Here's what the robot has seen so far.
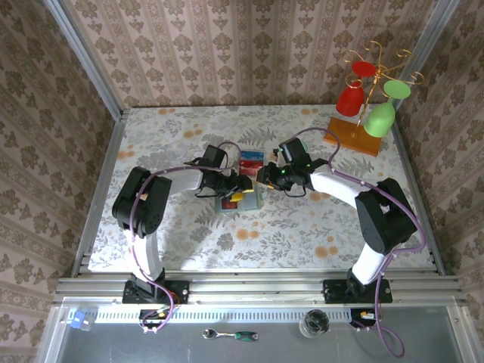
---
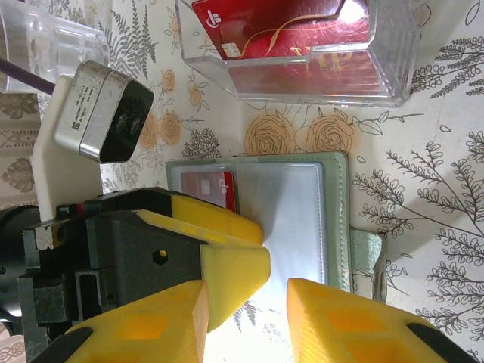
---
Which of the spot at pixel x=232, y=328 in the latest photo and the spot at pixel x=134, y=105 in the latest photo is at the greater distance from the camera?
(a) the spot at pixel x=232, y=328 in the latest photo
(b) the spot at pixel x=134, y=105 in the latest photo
(a) the spot at pixel x=232, y=328 in the latest photo
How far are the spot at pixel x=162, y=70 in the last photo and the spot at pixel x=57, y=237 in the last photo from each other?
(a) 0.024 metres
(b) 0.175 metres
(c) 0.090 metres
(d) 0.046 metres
(b) 0.175 metres
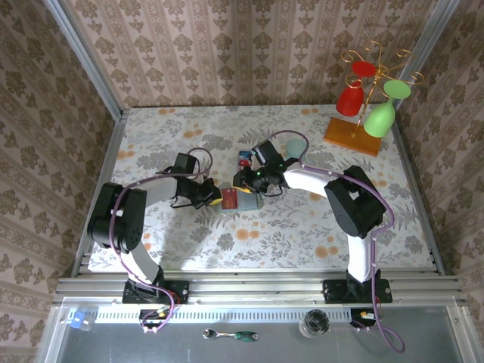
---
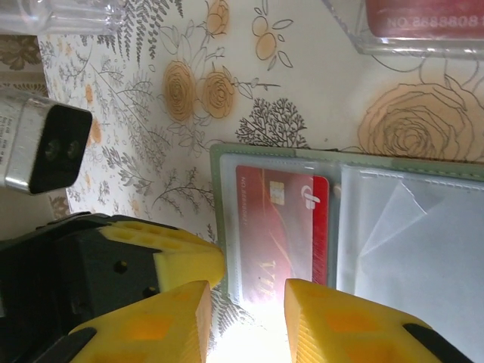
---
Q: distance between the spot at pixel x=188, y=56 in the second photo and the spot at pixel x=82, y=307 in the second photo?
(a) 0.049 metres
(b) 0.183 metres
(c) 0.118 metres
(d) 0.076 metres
(b) 0.183 metres
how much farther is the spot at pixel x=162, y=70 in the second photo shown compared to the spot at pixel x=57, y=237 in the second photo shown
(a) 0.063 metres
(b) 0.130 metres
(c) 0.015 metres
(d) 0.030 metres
(b) 0.130 metres
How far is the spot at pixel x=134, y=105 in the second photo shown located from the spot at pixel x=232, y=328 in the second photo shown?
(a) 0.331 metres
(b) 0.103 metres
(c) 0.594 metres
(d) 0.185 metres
(d) 0.185 metres
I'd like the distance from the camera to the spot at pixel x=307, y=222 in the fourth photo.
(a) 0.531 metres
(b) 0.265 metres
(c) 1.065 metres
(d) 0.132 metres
(d) 0.132 metres
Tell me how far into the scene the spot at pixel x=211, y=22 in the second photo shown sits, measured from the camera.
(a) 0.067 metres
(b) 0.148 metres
(b) 0.148 metres
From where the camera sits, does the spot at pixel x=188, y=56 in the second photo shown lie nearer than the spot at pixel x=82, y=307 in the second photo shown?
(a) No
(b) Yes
(a) No
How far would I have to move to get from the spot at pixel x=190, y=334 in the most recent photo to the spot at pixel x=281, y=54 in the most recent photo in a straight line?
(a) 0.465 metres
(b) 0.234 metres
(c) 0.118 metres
(c) 0.118 metres
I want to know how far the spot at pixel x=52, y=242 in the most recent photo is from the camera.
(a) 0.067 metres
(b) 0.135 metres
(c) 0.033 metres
(b) 0.135 metres
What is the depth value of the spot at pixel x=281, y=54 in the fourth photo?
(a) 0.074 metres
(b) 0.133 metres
(b) 0.133 metres
